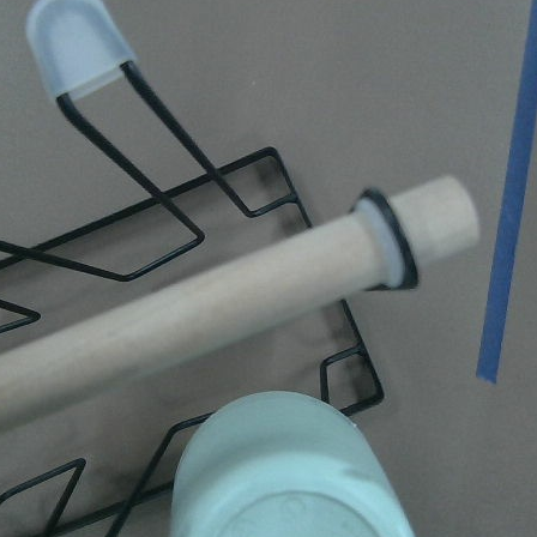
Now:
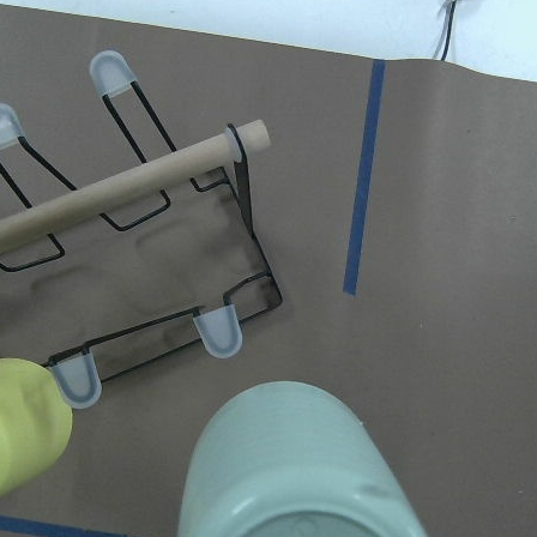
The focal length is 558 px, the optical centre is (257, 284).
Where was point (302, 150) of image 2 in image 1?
[415, 145]
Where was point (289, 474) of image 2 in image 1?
moved
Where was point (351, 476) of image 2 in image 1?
moved
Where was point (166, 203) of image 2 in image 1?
[196, 237]
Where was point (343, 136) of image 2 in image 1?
[483, 121]
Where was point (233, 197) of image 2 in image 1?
[302, 220]
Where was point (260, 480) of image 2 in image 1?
moved
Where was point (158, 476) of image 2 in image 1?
out of view
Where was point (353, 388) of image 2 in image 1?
[488, 528]
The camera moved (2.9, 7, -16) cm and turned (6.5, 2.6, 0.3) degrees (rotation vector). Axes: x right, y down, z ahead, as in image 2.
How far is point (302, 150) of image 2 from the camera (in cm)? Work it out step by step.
Same point in image 1: (415, 145)
Lens distortion: small
With the camera's turn undone = (415, 145) rotated by (-6.5, -2.6, -0.3) degrees = (384, 211)
Parallax in x = 384 − 302 = 82 px
Pixels from centre = 384 − 257 = 127 px
Depth = (focal length × move right − pixels from centre × move ahead) ÷ parallax = (558 × 2.9 − 127 × (-16)) ÷ 82 = (1618.2 − (-2032)) ÷ 82 = 3650.2 ÷ 82 = 44.5 cm
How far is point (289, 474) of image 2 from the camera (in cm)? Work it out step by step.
Same point in image 1: it moved, so can't triangulate
Depth by eye ≈ 12.4 cm
